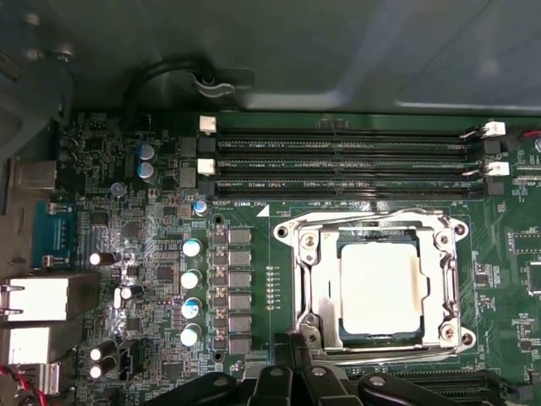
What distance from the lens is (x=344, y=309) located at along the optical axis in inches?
6.30

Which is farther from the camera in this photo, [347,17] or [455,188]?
[455,188]

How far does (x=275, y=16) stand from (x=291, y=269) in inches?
4.37

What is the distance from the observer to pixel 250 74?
14.9 cm

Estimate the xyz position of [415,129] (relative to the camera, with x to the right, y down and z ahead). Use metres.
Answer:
(0.078, -0.042, 0.179)

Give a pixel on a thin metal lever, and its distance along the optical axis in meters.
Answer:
[363,216], 0.171 meters

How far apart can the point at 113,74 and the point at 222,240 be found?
0.288 ft

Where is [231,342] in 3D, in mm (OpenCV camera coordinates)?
(-19, 63, 156)

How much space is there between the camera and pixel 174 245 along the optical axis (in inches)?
6.51

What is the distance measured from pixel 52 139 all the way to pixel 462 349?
0.23m

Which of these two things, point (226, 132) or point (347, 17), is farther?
point (226, 132)

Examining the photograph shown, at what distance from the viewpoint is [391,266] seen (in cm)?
16.3

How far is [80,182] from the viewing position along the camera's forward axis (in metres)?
0.16

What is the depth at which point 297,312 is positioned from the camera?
162 mm

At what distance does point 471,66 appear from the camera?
0.14 meters

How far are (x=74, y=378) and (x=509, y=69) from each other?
23.7cm

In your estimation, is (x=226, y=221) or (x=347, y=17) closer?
(x=347, y=17)

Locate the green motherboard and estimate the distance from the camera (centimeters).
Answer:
(254, 178), 17.0 centimeters

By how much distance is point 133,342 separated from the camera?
15.4 centimetres

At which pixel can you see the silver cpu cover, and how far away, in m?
(314, 280), 0.162 m
